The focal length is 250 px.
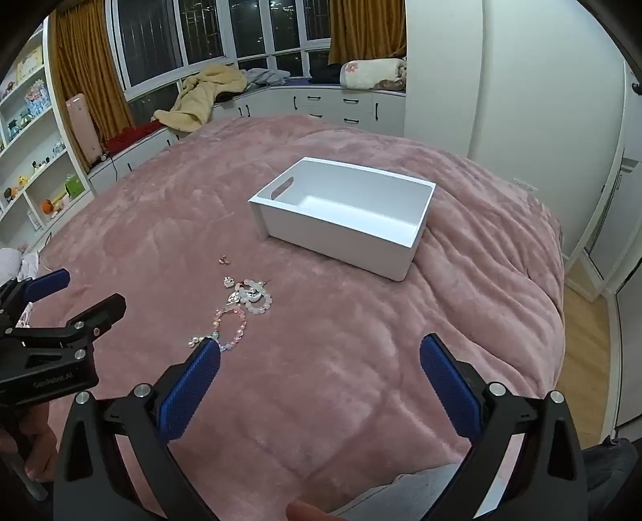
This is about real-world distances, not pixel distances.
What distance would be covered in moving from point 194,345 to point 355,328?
10.27 inches

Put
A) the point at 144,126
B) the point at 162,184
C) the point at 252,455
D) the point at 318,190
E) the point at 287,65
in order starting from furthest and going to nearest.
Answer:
the point at 287,65 > the point at 144,126 > the point at 162,184 > the point at 318,190 > the point at 252,455

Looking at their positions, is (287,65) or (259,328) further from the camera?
(287,65)

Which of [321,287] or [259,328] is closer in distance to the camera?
[259,328]

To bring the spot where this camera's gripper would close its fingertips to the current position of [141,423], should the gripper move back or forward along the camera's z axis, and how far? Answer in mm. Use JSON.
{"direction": "back", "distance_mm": 83}

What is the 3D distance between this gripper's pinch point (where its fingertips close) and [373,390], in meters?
0.201

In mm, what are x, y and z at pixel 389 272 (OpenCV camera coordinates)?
(107, 9, 377)

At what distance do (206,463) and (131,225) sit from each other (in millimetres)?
631

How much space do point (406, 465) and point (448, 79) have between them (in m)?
1.376

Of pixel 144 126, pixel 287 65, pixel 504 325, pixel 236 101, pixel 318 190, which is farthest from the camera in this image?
pixel 287 65

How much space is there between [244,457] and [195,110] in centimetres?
206.3

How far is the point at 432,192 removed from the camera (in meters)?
0.381

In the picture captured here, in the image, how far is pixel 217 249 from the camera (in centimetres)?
47.4

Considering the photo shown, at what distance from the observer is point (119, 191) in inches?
31.65

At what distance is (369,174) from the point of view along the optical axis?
0.451 m

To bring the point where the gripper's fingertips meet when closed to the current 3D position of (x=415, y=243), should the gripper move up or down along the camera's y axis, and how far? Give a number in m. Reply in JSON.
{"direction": "up", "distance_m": 0.070}

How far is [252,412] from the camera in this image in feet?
0.889

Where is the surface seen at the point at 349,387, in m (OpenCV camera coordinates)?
(0.035, 0.153, 0.284)

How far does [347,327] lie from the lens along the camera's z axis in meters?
0.342

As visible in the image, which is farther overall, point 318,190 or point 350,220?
point 318,190

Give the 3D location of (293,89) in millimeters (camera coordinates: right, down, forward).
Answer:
(-247, -1547, 1737)

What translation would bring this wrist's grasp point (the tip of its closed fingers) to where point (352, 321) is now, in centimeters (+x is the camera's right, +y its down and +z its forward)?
(4.3, 4.3, 21.8)

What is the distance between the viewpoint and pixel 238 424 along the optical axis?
10.27 inches

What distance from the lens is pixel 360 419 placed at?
0.254 m

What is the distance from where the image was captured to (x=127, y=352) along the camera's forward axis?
1.098 ft

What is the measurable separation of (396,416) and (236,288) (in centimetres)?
32.6

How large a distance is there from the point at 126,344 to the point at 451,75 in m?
1.516
